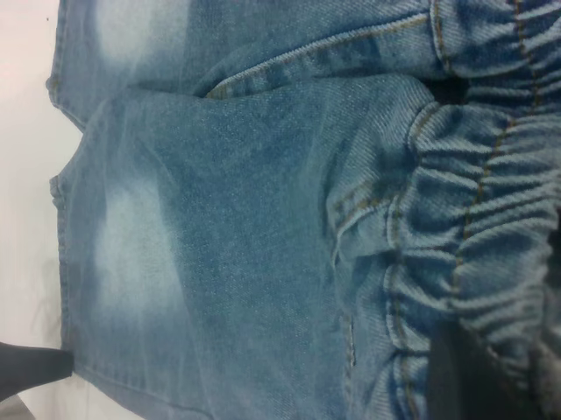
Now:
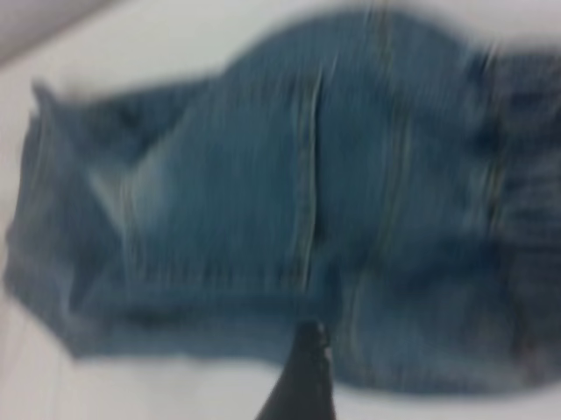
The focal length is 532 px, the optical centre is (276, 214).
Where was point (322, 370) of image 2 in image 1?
on the gripper
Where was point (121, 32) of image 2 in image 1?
out of view
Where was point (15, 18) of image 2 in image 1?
out of view
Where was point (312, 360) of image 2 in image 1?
on the gripper
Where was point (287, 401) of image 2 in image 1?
on the gripper
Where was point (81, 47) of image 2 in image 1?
out of view
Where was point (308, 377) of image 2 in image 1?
on the gripper
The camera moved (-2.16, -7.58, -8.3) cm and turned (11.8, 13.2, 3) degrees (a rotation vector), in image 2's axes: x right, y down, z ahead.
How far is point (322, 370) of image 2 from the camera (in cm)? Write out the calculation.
Match in image 1: it moves with the camera, so can't triangulate
Estimated depth ~ 10.1 cm
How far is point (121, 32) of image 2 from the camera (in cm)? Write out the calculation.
Match in image 1: out of view, so can't triangulate
Estimated depth ~ 49.5 cm
